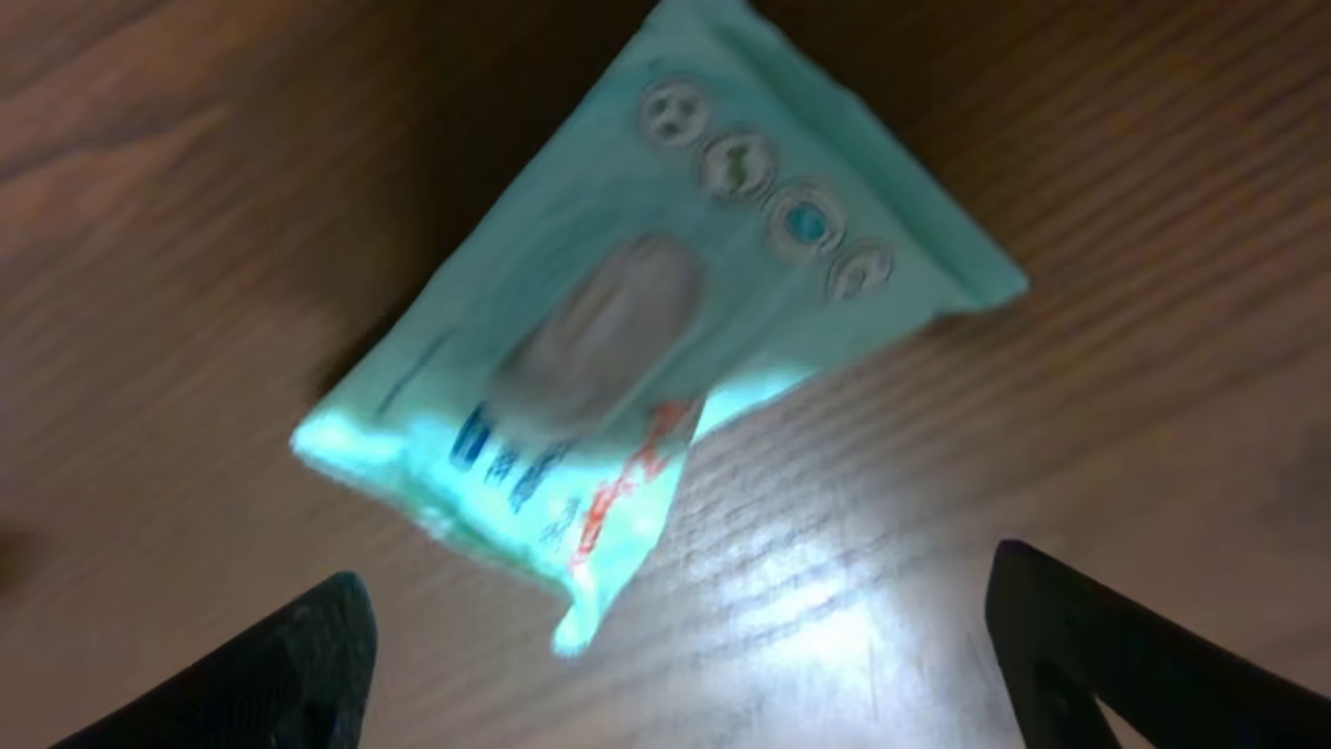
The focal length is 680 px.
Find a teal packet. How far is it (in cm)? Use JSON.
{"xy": [722, 240], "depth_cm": 11.8}
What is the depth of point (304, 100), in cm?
13.9
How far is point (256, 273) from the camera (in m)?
0.147
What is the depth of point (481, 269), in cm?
12.8
